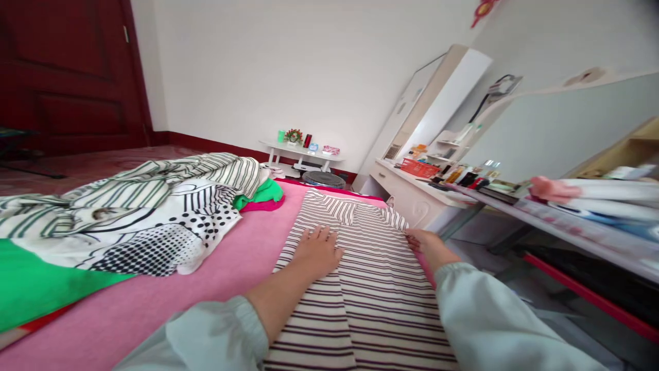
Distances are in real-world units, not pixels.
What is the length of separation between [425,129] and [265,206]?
154.5 centimetres

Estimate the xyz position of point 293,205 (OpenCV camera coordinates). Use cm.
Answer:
(-10.2, 8.8, 49.6)

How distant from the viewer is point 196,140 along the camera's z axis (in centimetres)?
251.1

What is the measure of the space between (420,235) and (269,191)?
441 mm

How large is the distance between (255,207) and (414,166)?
1043 millimetres

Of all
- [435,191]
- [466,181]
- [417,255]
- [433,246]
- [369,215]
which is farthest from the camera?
[466,181]

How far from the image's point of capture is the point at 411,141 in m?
1.42

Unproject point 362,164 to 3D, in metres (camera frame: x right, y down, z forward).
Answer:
(0.471, -0.343, 2.042)

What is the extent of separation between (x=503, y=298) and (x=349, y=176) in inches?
86.30

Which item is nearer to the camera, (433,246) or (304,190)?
(433,246)

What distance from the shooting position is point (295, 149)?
193.6 cm

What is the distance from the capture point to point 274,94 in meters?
1.81

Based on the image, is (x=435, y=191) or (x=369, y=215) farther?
(x=435, y=191)

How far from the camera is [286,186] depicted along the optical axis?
2.063 ft

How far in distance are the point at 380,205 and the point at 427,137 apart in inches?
46.48

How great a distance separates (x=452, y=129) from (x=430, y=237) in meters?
1.43

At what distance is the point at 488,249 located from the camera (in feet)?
2.45

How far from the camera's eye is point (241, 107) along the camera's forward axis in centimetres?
185.4

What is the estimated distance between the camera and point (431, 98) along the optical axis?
1269 mm

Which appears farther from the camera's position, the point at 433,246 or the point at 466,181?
the point at 466,181

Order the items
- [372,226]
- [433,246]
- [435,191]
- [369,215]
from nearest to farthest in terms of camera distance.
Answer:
[433,246] → [372,226] → [369,215] → [435,191]

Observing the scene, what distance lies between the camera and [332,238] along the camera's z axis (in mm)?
369

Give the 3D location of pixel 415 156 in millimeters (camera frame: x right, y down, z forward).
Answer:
(762, -314, 1347)
